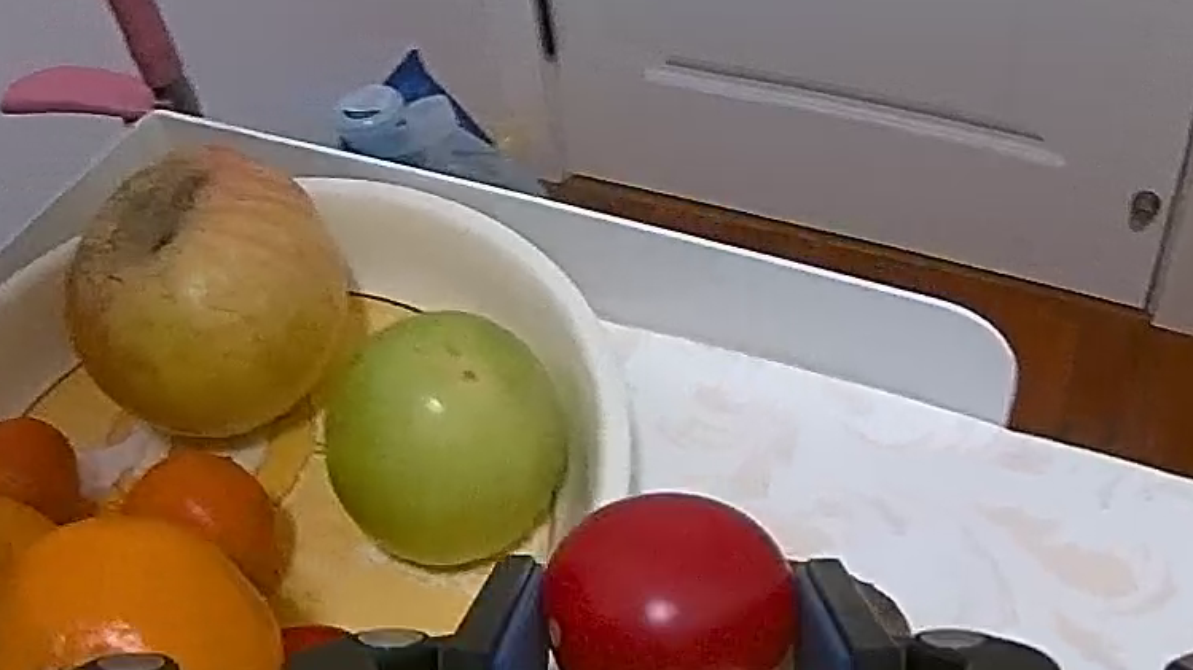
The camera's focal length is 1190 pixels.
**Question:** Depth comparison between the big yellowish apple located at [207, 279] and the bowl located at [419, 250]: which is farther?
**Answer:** The bowl, it's more distant.

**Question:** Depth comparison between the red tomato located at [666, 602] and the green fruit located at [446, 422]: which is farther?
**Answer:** The green fruit, it's more distant.

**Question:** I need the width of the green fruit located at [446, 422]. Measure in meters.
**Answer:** Just about 0.053 m.

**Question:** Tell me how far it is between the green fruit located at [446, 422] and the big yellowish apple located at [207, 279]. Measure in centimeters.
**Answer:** Around 7.0 cm.

